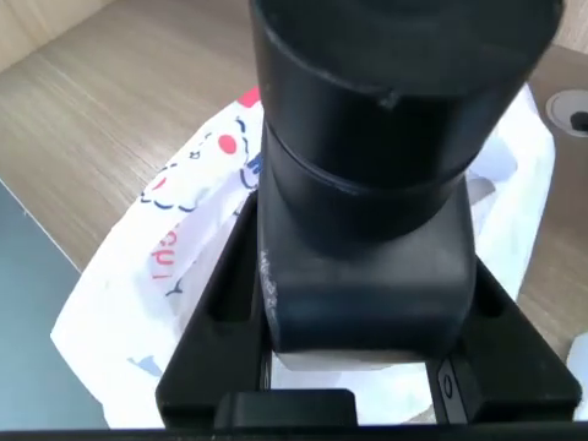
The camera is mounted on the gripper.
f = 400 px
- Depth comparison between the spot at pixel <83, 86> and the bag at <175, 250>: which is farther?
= spot at pixel <83, 86>
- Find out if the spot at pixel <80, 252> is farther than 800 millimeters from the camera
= no
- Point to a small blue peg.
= small blue peg not visible
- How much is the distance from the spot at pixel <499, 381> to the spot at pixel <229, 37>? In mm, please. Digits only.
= 574
